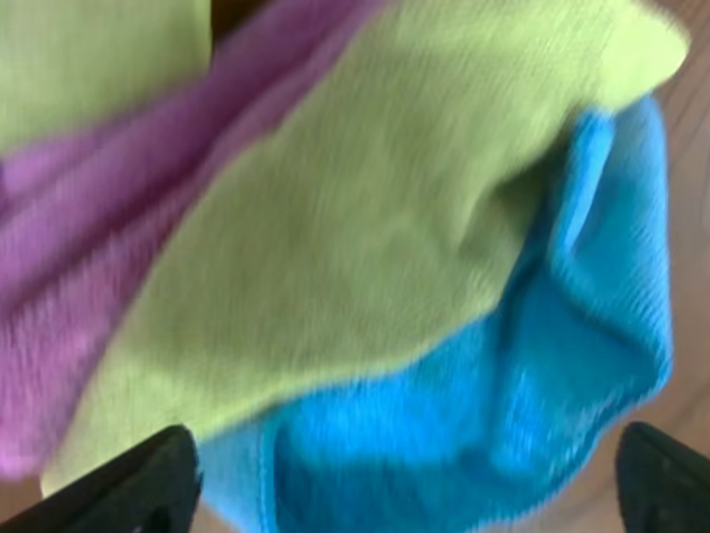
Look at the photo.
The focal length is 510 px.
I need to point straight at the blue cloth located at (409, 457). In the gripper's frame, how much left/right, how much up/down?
0.3 cm to the right and 4.5 cm down
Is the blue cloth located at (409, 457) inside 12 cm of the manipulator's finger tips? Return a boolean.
True
